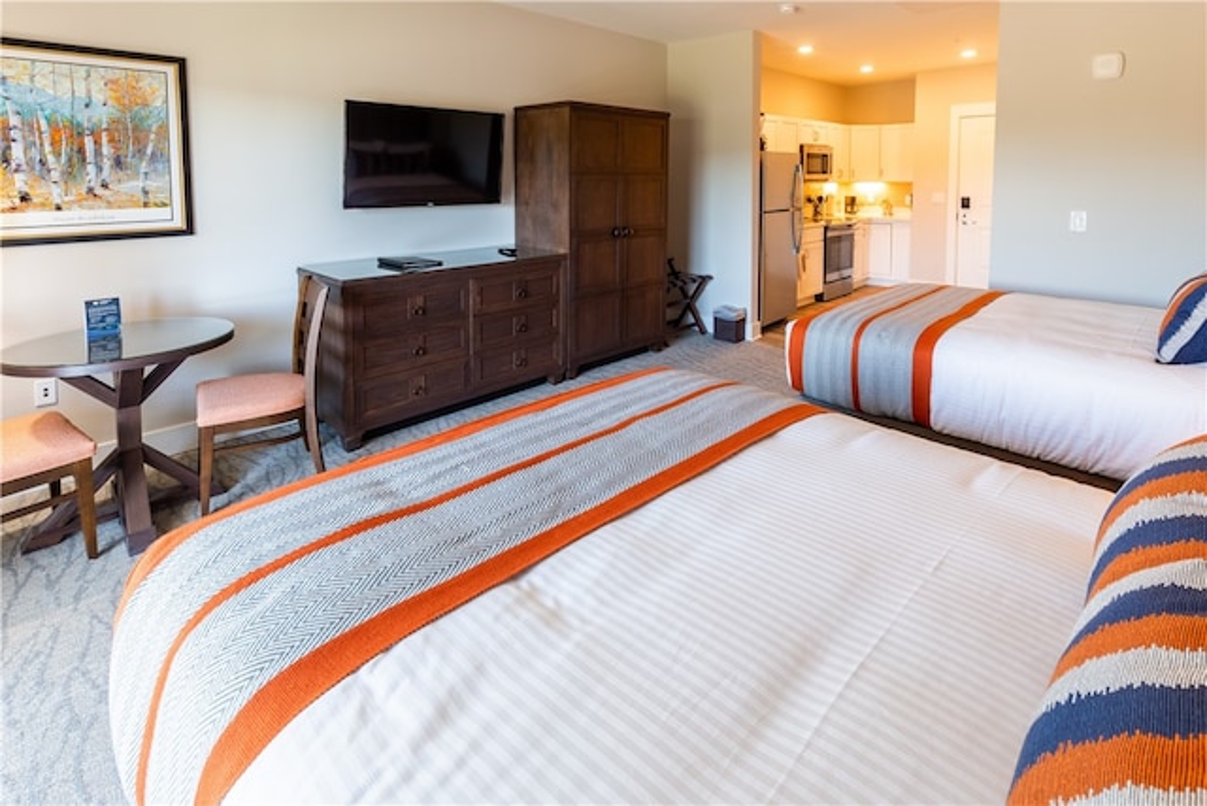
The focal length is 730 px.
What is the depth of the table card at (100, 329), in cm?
304.5
